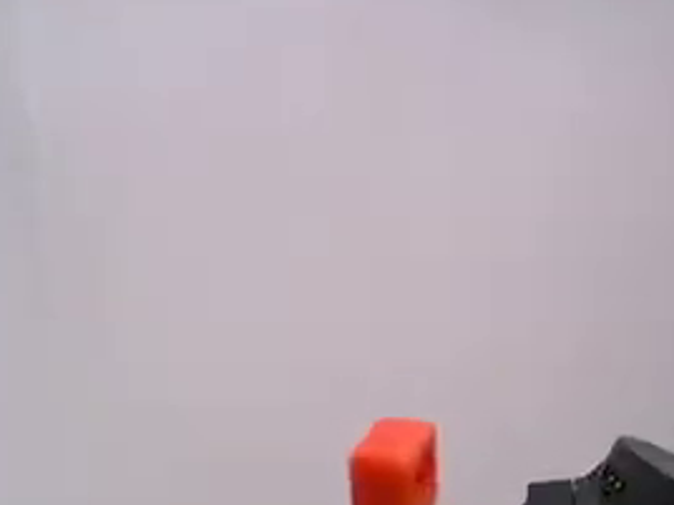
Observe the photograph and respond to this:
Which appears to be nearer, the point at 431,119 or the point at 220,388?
the point at 431,119

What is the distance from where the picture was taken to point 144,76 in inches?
36.28

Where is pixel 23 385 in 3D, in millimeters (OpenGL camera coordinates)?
(-287, -125, -928)

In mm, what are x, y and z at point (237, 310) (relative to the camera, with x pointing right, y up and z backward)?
(-92, -56, -942)

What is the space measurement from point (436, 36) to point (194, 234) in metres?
0.283

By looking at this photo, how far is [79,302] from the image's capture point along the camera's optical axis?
0.962 metres

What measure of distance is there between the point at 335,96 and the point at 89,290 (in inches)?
11.69

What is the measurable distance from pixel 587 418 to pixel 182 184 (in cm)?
43.6

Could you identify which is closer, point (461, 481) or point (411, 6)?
point (411, 6)

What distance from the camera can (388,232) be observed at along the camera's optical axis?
0.910 metres

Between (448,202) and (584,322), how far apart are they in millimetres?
168

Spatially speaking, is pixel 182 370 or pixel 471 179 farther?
pixel 182 370

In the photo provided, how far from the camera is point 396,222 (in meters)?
0.908

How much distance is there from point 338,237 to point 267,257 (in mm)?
69

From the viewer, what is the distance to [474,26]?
87.2cm

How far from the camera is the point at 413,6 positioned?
0.877m

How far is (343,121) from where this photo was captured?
2.959 feet

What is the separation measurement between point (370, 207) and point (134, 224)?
22.1 cm

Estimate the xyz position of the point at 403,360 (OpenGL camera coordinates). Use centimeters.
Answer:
(6.4, -10.3, -92.6)

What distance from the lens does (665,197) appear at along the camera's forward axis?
86.9 cm

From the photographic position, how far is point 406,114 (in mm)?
892
